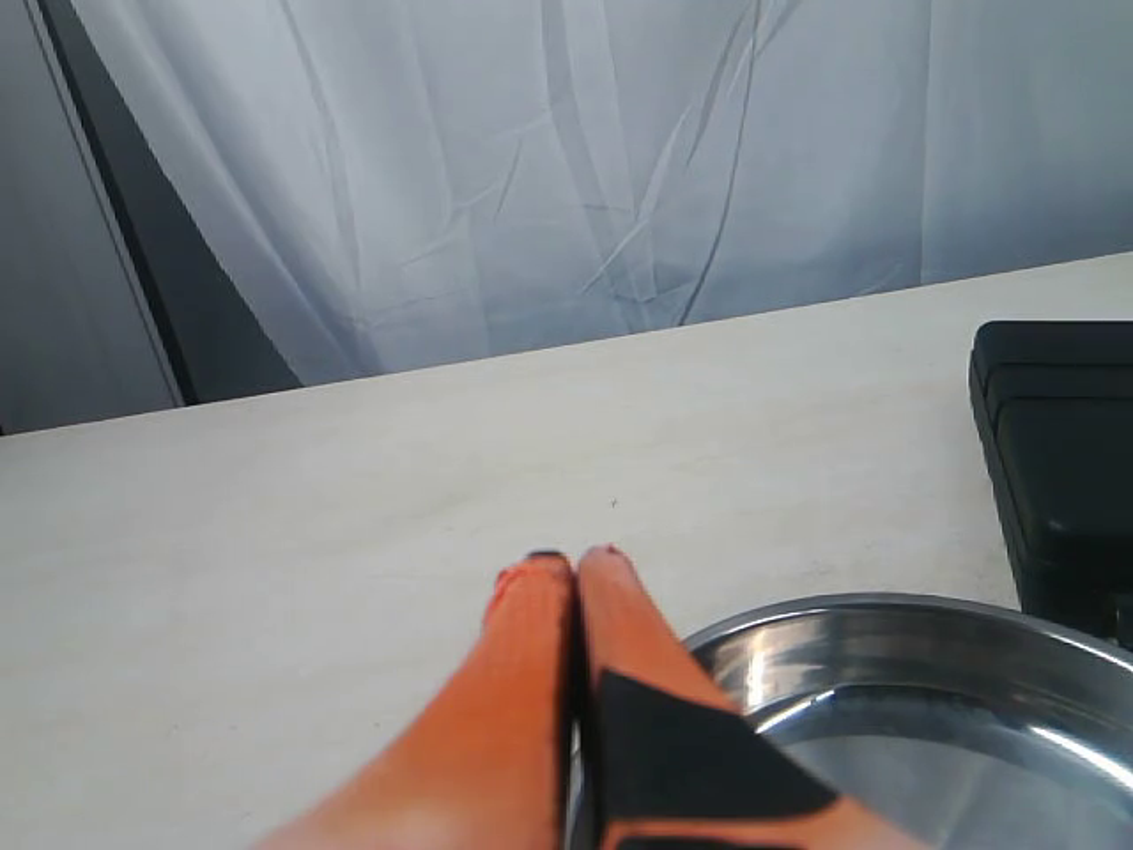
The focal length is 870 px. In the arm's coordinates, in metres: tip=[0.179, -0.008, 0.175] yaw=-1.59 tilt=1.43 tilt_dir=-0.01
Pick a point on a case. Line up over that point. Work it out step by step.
Case: at (1059, 463)
Spot straight below the gripper: below the image
Gap right in the image ≈ 0.207 m
Gap up in the image ≈ 0.235 m
Image right, in the arm's axes = (cos(yaw), sin(yaw)) = (cos(-1.59), sin(-1.59)) = (-0.019, -1.000)
Image up, in the arm's axes = (-sin(yaw), cos(yaw)) = (1.000, -0.019)
Move = gap right × image right + gap up × image up = 0.207 × (-0.019, -1.000) + 0.235 × (1.000, -0.019) = (0.231, -0.211) m
Goal = tip + move = (0.179, -0.008) + (0.231, -0.211) = (0.410, -0.219) m
Length of the move = √(0.231² + (-0.211)²) = 0.313 m
Lined up before the move (within 0.02 m)? 0.313 ≥ 0.02, so no
